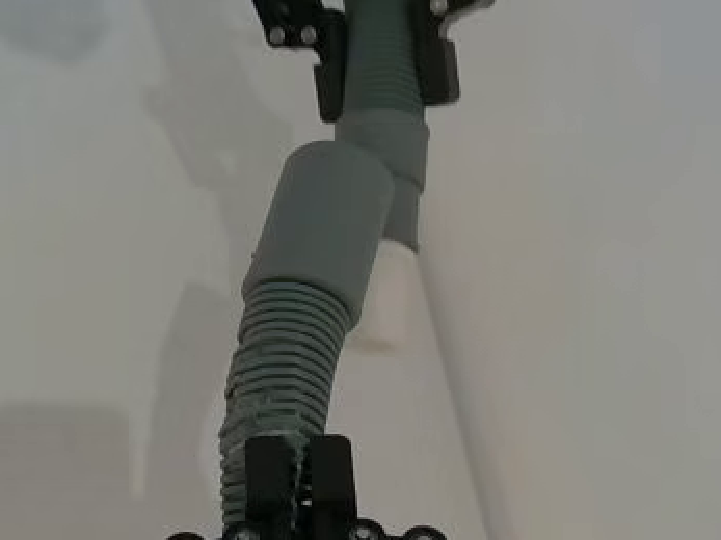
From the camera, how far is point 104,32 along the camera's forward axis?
0.400 meters

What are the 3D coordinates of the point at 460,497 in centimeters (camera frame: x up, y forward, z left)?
(-9.8, 35.3, -4.3)

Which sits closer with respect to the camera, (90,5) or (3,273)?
(3,273)

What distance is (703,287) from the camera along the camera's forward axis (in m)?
0.432

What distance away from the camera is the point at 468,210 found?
0.490 metres

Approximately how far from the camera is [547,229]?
47.8 centimetres

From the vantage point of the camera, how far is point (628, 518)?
1.327 ft

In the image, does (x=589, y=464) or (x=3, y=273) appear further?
(x=589, y=464)

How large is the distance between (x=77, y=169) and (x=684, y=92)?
0.327 m

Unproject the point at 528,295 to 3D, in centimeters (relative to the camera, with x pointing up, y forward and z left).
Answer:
(-1.5, 46.2, -9.0)

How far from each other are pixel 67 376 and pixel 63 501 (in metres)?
0.045

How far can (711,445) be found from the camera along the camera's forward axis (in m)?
0.401

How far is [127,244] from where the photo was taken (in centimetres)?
32.5

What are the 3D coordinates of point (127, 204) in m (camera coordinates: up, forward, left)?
(0.027, 0.338, 0.097)

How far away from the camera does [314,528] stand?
14.8 centimetres

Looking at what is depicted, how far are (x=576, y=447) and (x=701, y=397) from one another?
0.205 feet

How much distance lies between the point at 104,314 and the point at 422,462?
0.494ft

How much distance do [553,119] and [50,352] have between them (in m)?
0.336

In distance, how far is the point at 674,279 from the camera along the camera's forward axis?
440mm

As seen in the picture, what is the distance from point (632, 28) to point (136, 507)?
0.399 metres
